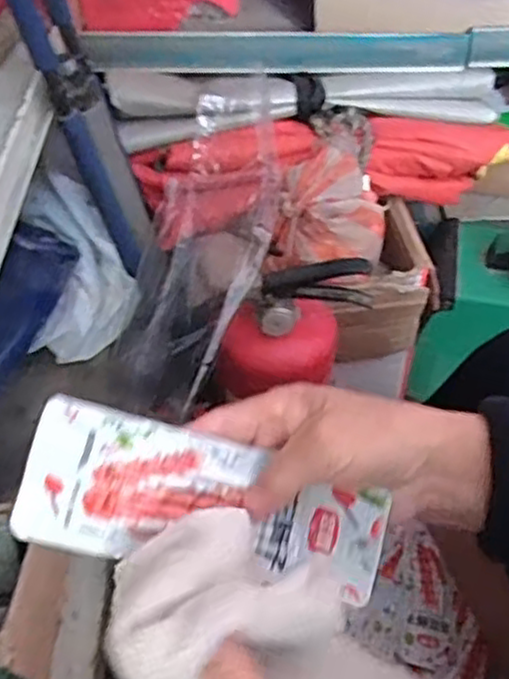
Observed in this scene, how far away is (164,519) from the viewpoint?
35.6 cm

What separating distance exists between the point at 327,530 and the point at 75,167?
0.63 metres

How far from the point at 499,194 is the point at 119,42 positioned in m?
0.65

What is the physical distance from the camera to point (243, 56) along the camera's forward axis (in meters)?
0.94

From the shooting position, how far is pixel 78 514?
35.2cm

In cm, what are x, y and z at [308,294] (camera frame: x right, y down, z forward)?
(5.5, -4.6, 73.7)

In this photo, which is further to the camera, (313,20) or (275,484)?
(313,20)

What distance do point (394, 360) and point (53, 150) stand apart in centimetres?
50.2

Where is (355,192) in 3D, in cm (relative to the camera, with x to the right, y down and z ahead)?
(12.0, -17.5, 84.6)

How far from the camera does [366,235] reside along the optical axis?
0.85 metres

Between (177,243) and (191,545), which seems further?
(177,243)

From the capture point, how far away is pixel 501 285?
951 mm

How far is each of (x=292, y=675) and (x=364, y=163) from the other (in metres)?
0.73

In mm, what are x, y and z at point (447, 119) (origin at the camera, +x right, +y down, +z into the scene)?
(269, -306, 977)

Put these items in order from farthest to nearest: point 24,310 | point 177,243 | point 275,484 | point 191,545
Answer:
point 177,243, point 24,310, point 275,484, point 191,545

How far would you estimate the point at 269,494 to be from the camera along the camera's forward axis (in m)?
0.35

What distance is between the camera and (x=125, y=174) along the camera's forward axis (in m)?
0.87

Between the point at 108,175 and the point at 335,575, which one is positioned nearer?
the point at 335,575

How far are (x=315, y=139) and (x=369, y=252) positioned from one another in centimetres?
18.0

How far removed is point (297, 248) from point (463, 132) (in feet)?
1.02

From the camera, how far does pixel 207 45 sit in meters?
0.93

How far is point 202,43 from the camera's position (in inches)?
36.49

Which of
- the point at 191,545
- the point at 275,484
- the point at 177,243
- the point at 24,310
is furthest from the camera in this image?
the point at 177,243
